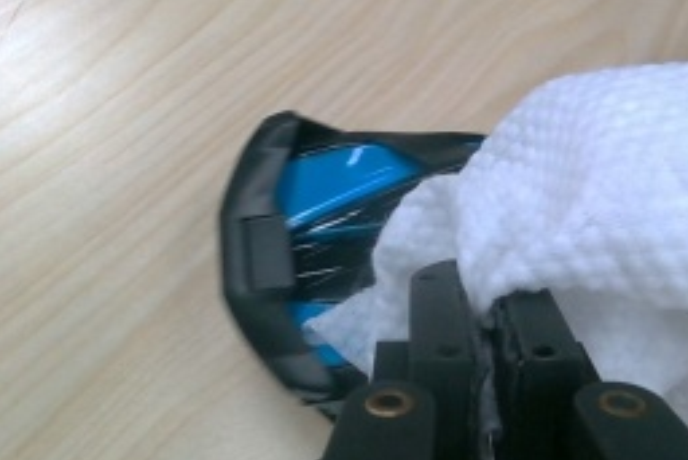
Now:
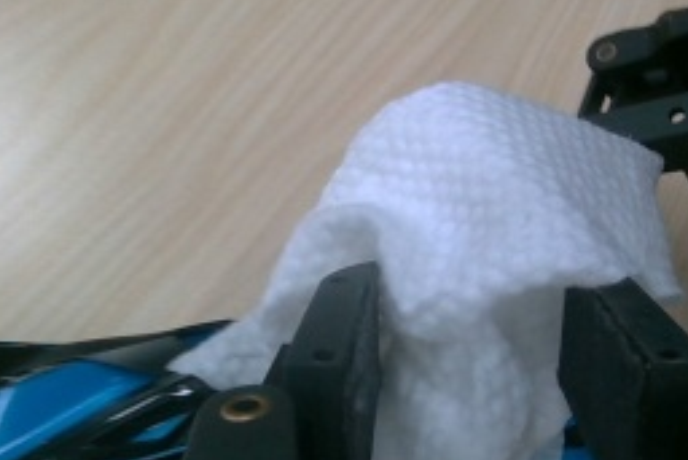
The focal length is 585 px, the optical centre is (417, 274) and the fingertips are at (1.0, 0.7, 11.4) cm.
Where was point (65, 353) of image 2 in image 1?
[354, 137]
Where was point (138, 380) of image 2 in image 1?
[413, 169]
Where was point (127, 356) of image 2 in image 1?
[405, 146]
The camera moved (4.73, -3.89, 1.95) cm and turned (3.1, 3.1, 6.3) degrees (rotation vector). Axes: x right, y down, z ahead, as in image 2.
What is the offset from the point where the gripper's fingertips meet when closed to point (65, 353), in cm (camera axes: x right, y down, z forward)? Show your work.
In image 1: (354, 137)
Lens distortion: small
Corrected for the turn = (354, 137) rotated by (-3.1, -3.1, -6.3) degrees = (310, 178)
Shift in x = 310 - 65 = 245 px
Pixels from centre = 310 - 417 = -107 px
Depth = (focal length × move right - pixels from centre × move ahead) / shift = (585 × 4.73 - (-107) × 1.95) / 245 = (2767.05 - (-208.65)) / 245 = 2975.7 / 245 = 12.1 cm
Right of the camera = (x - centre x) × depth / focal length = (65 - 417) × 12.1 / 585 = -7.3 cm
Down from the camera = (y - centre y) × depth / focal length = (353 - 274) × 12.1 / 585 = 1.6 cm
From the fingertips = (right, down, depth) - fingertips = (-7.3, 1.6, 12.1) - (1.0, 0.7, 11.4) = (-8.3, 0.9, 0.7) cm
Between the fingers? no
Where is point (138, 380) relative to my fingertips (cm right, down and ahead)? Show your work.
In image 1: (413, 169)
Lens distortion: small
Corrected for the turn = (413, 169) rotated by (-3.1, -3.1, -6.3) degrees = (372, 204)
Shift in x = 372 - 138 = 234 px
Pixels from centre = 372 - 417 = -45 px
Depth = (focal length × move right - pixels from centre × move ahead) / shift = (585 × 4.73 - (-45) × 1.95) / 234 = (2767.05 - (-87.75)) / 234 = 2854.8 / 234 = 12.2 cm
Right of the camera = (x - centre x) × depth / focal length = (138 - 417) × 12.2 / 585 = -5.8 cm
Down from the camera = (y - centre y) × depth / focal length = (380 - 274) × 12.2 / 585 = 2.2 cm
From the fingertips = (right, down, depth) - fingertips = (-5.8, 2.2, 12.2) - (1.0, 0.7, 11.4) = (-6.8, 1.5, 0.8) cm
Between the fingers? no
